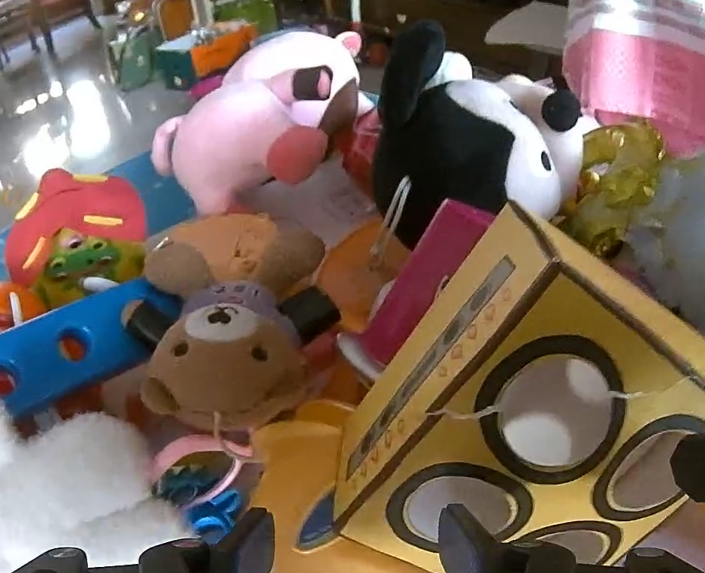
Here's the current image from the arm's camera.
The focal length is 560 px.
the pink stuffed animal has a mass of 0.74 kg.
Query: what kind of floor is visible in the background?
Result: a shiny, reflective floor
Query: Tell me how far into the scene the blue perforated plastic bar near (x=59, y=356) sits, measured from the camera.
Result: about 9 in
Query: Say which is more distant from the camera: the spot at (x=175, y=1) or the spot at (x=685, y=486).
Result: the spot at (x=175, y=1)
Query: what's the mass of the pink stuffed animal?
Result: 0.74 kg
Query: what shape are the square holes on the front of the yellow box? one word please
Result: round
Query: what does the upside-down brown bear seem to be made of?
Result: it looks like it's made of soft plush fabric.
